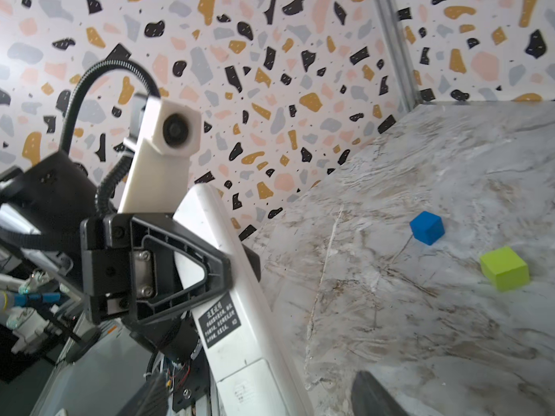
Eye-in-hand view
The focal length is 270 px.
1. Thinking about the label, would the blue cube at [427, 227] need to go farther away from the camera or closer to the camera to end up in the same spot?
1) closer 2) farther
1
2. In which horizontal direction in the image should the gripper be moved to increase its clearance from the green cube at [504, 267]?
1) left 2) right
1
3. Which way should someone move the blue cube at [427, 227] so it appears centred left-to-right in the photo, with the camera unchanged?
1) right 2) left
2
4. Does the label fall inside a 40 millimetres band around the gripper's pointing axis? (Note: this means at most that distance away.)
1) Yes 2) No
1
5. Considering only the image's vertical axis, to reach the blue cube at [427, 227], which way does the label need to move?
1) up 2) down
1
